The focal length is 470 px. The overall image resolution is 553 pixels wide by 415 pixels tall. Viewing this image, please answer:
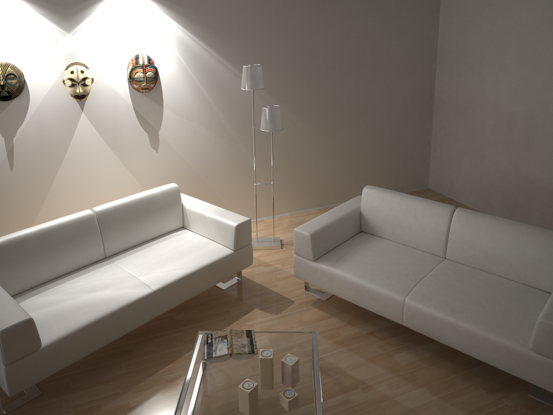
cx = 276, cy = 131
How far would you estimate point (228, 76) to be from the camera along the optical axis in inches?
177

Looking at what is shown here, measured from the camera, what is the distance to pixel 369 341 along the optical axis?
3.07 metres

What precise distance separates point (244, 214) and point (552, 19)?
3353 millimetres

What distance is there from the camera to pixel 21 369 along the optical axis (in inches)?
95.7

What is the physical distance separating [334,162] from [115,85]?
240 cm

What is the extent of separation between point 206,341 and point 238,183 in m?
2.20

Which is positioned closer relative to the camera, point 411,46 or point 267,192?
point 267,192

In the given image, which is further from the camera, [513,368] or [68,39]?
[68,39]

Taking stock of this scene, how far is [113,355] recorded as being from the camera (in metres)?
2.98

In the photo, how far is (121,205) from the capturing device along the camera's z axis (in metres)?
3.51

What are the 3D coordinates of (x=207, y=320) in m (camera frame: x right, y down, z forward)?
(-0.48, 1.32, 3.31)

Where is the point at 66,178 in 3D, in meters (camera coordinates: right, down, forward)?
(-1.82, 0.41, 4.10)

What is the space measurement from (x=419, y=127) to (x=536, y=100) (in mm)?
1433

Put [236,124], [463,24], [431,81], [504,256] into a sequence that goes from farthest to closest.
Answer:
[431,81], [463,24], [236,124], [504,256]

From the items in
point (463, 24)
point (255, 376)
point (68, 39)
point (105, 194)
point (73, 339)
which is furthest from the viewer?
point (463, 24)

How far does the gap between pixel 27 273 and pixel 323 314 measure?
1983 millimetres

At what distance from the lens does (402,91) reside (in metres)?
5.33

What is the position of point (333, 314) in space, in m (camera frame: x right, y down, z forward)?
(0.40, 1.30, 3.35)

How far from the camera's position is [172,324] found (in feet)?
10.7

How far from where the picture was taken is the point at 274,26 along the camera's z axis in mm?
4561

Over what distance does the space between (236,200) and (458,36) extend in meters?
2.93

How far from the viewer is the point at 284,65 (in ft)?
15.4

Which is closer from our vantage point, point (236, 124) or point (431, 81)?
point (236, 124)
